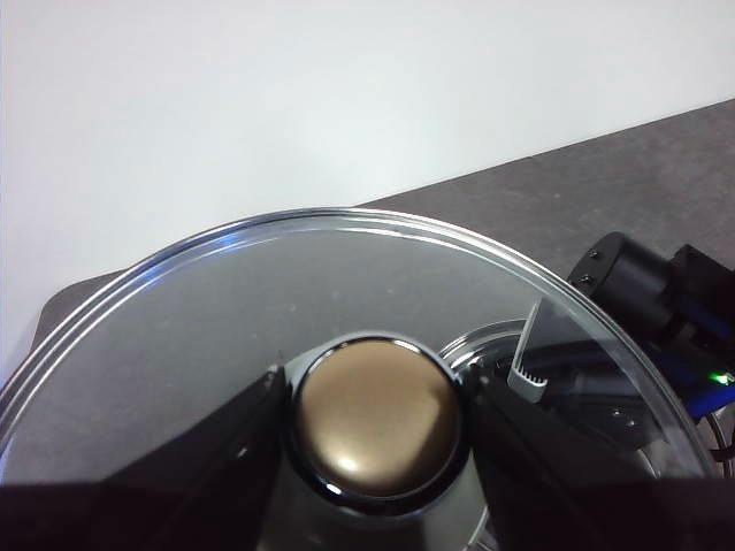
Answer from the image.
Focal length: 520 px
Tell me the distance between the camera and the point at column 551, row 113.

0.898m.

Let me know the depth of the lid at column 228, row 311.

0.182m.

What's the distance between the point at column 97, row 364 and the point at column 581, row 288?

0.258m.

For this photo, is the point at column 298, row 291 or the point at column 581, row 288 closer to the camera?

The point at column 298, row 291.

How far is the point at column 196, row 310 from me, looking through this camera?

0.179m.

